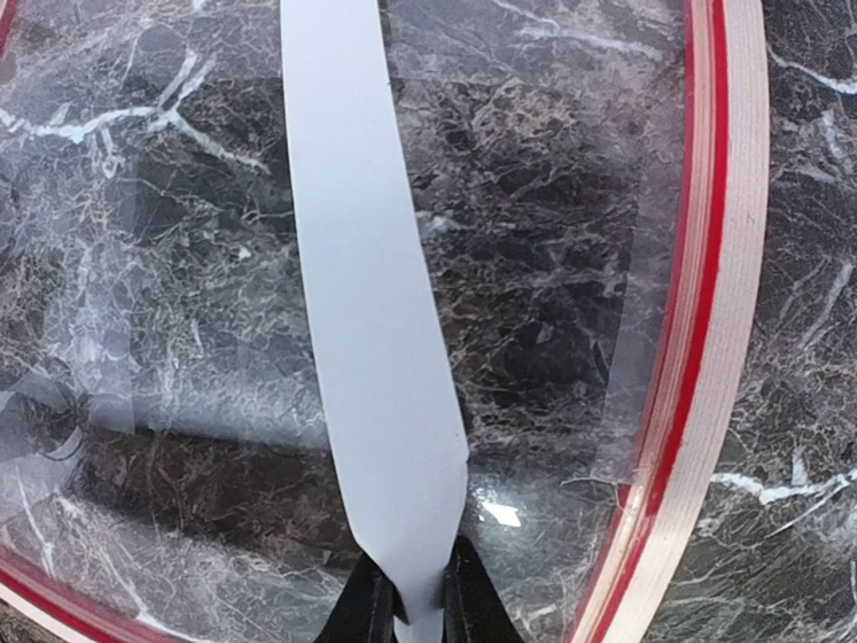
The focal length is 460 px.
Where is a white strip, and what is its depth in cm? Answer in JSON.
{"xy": [384, 378], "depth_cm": 12.6}
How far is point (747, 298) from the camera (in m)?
0.10
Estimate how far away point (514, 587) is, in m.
0.14
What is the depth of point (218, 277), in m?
0.14
